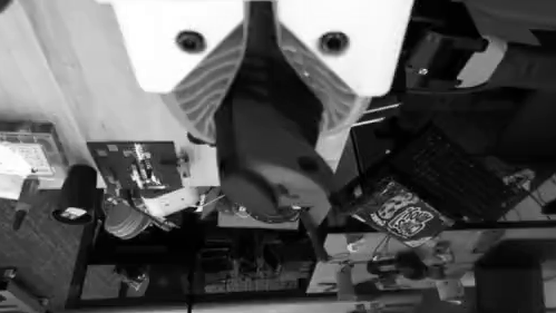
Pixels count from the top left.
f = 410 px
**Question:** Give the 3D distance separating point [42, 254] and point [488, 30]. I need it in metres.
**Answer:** 3.69 m.

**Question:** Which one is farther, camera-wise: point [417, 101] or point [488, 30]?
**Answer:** Point [417, 101].

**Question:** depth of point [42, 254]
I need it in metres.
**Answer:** 3.29 m.

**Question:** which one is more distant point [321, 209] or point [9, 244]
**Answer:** Point [9, 244].

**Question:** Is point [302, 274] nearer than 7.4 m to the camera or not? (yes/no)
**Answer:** Yes.

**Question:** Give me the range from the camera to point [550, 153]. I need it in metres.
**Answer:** 1.84 m.

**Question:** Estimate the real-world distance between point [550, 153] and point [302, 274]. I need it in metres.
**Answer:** 1.93 m.

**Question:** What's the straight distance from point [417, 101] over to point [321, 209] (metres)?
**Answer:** 1.28 m.

